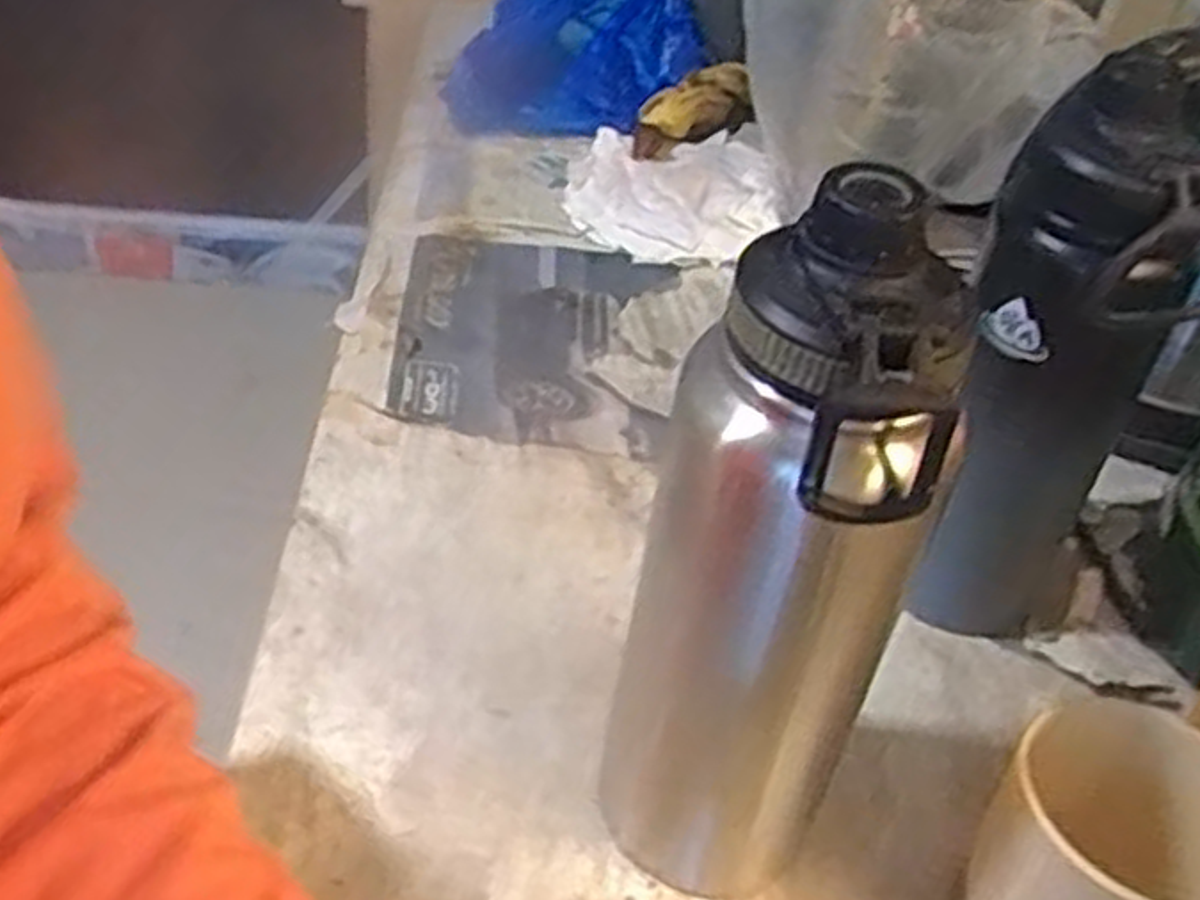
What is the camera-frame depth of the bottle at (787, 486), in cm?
39.5
